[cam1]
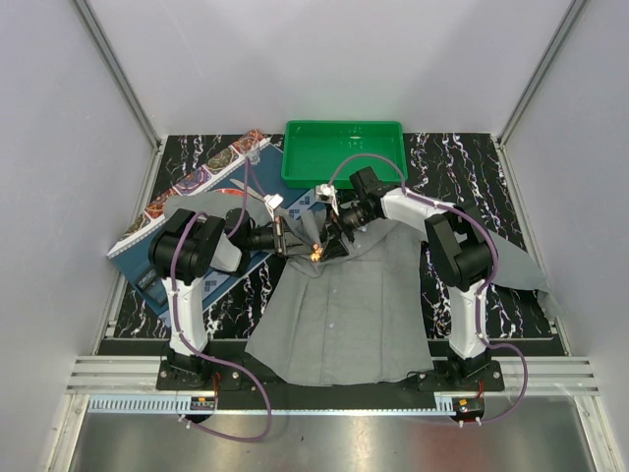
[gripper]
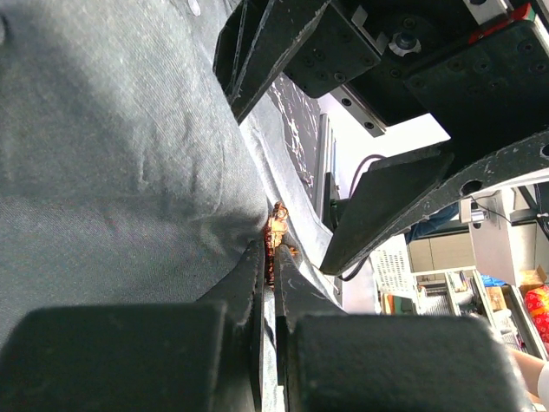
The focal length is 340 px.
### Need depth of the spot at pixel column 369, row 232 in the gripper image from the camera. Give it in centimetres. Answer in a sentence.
The scene depth at the spot at pixel column 369, row 232 in the gripper image is 16.7 centimeters.

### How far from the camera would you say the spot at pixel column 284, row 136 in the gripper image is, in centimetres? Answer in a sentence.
The scene depth at the spot at pixel column 284, row 136 in the gripper image is 44.5 centimeters.

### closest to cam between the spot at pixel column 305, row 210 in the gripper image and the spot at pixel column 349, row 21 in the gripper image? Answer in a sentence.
In the comparison between the spot at pixel column 305, row 210 in the gripper image and the spot at pixel column 349, row 21 in the gripper image, the closer to the camera is the spot at pixel column 349, row 21 in the gripper image.

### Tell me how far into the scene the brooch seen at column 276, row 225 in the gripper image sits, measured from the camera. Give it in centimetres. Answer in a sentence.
The estimated depth of the brooch seen at column 276, row 225 in the gripper image from the camera is 14.7 centimeters.

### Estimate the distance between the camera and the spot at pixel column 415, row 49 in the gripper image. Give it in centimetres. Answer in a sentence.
The z-distance from the camera to the spot at pixel column 415, row 49 in the gripper image is 15.3 centimeters.

